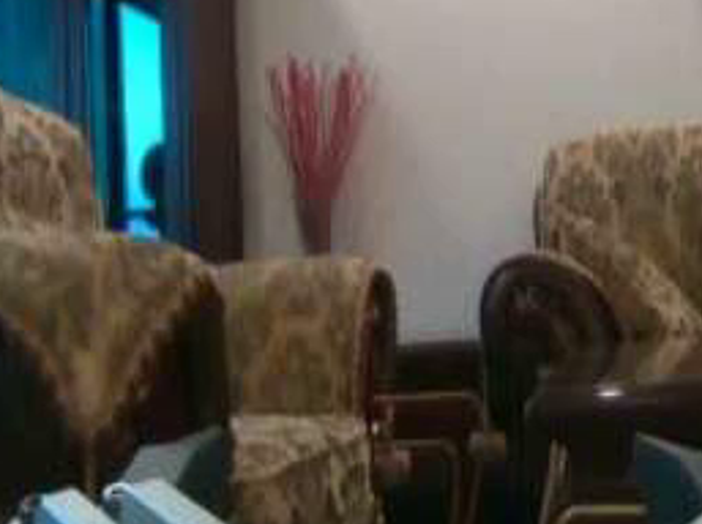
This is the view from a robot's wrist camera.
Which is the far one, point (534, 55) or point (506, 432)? point (534, 55)
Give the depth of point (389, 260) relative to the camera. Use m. about 3.14 m
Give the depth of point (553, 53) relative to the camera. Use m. about 3.04 m
